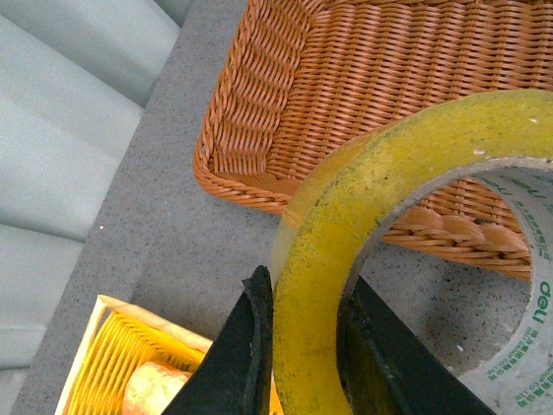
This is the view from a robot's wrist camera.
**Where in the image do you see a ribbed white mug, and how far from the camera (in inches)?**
no ribbed white mug in view

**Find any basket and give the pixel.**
(366,57)

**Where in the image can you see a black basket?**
not in the image

